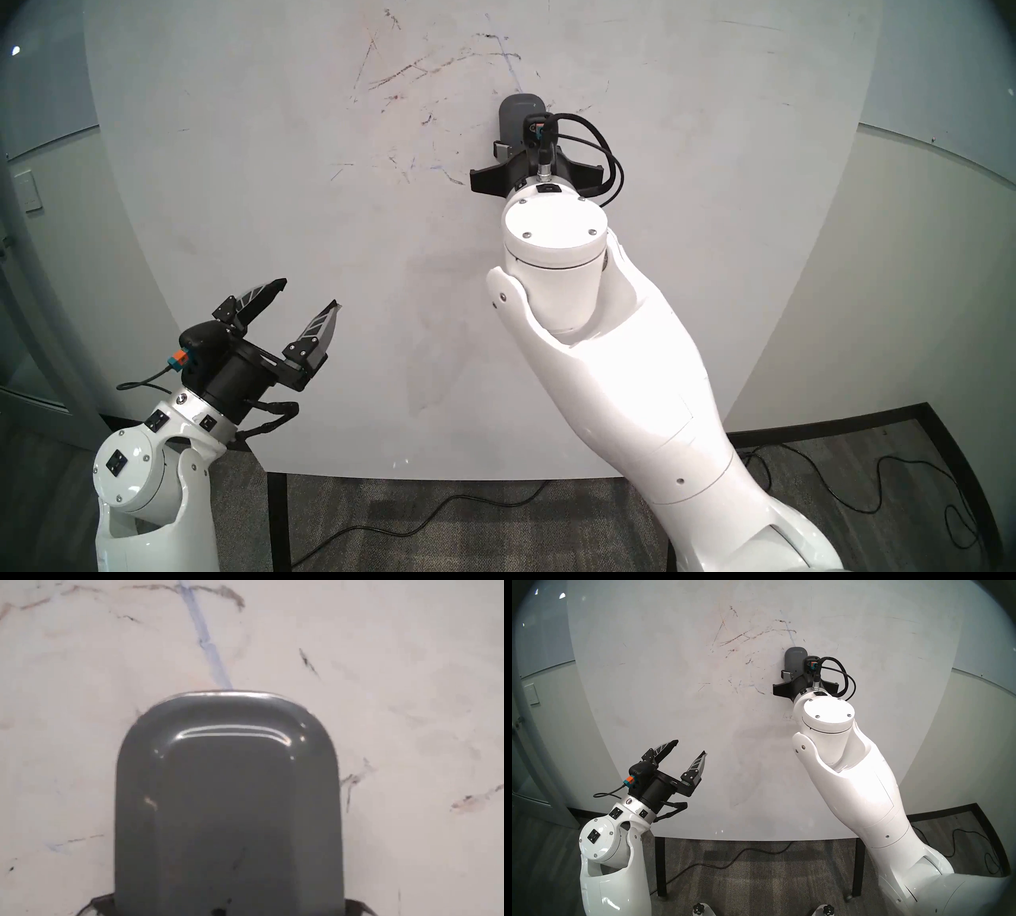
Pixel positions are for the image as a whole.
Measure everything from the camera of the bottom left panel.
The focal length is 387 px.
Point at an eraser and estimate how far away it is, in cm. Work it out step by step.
Position in the image: (228, 808)
Endpoints: (115, 875), (342, 875)
Size in the image = 342 - 115 = 227 px
Real size ≈ 5.8 cm
Distance from the camera = focal length * real size / size in the image = 387 * 5.8 / 227 = 9.9 cm
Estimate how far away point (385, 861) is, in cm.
13.0
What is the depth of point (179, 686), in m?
0.13
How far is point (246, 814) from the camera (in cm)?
9.4
